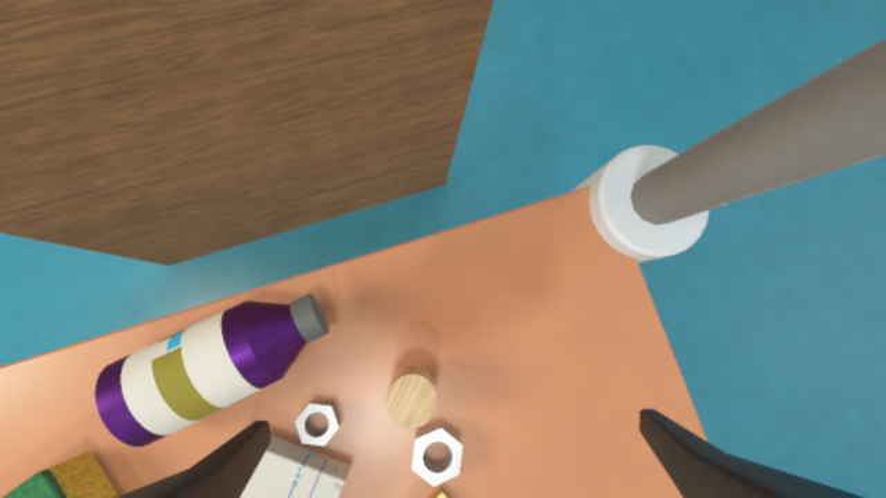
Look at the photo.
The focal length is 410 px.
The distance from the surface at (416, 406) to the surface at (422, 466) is 5 centimeters.
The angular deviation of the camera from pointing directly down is 10 degrees.
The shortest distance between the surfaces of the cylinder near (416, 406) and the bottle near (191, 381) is 5 centimeters.
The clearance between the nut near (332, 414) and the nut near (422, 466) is 5 centimeters.
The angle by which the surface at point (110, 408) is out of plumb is 89 degrees.
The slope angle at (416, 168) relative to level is 90 degrees.
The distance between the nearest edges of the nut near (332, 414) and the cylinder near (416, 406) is 4 centimeters.
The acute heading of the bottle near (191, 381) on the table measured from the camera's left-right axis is 26 degrees.
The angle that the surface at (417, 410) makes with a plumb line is 90 degrees.
